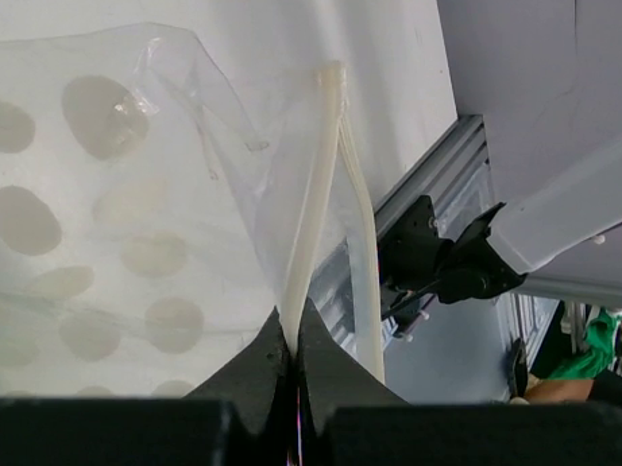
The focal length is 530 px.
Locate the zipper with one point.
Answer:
[317,186]

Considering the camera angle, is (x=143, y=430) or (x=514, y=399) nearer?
(x=143, y=430)

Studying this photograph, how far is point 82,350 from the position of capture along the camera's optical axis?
333mm

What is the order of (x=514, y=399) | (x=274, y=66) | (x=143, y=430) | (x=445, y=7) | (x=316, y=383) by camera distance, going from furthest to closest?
(x=514, y=399)
(x=445, y=7)
(x=274, y=66)
(x=316, y=383)
(x=143, y=430)

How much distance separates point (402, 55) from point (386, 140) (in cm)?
10.1

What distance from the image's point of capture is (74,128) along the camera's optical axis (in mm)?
317

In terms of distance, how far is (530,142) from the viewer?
2.502 ft

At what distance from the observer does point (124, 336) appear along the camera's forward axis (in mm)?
357

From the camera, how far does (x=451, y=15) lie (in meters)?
0.72

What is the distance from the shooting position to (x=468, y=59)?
0.74 meters

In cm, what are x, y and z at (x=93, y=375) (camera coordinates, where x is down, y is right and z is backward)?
(9.3, -14.2, -33.8)

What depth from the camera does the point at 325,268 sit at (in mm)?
511

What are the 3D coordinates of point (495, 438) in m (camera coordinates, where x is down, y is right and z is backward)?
(0.013, 0.012, -0.033)

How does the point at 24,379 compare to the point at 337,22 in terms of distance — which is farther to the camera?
the point at 337,22

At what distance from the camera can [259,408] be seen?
7.4 cm

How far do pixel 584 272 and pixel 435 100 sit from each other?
38.9 cm

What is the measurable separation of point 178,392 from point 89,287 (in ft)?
0.37

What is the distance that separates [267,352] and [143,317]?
290mm
